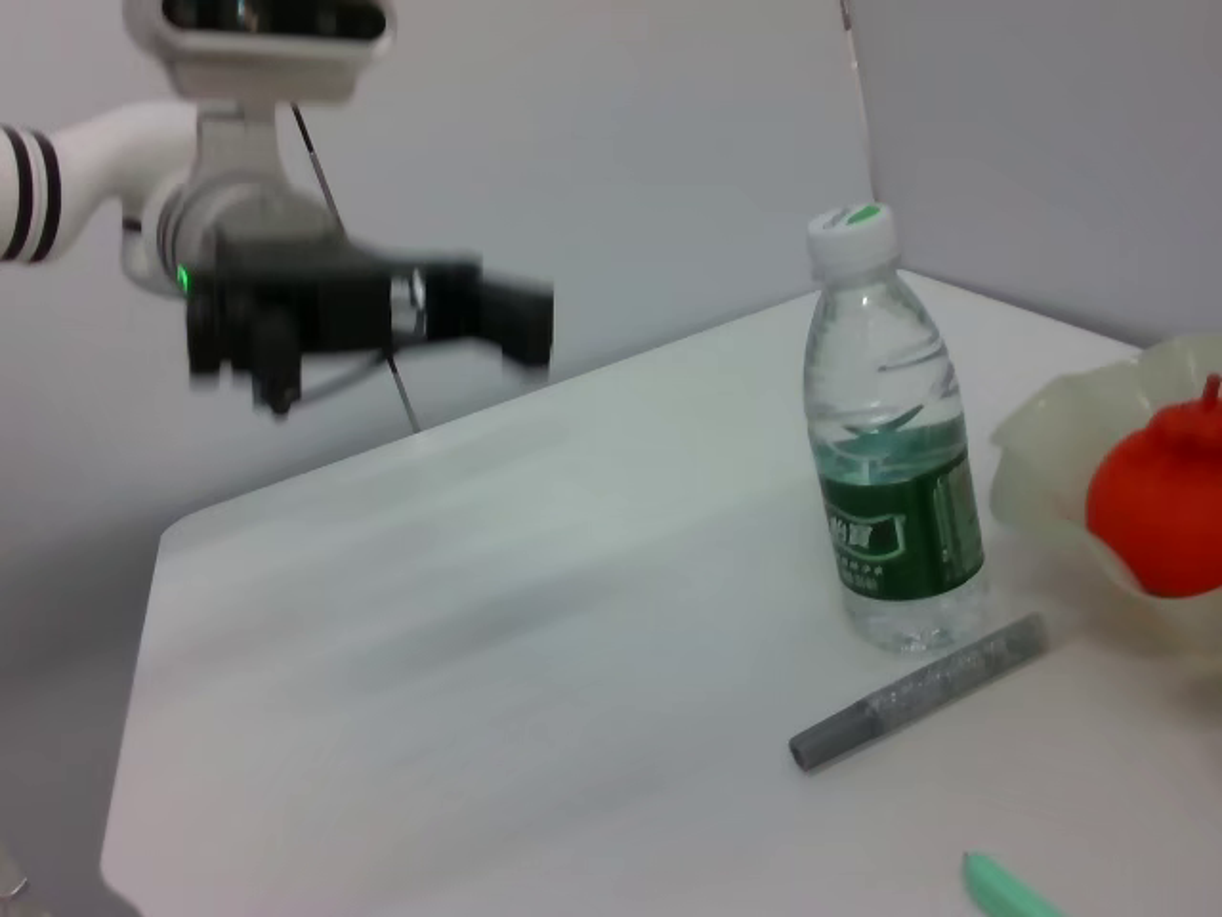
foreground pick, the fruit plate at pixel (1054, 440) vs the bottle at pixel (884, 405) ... bottle
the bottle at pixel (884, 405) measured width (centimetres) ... 5.7
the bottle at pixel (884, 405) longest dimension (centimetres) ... 17.9
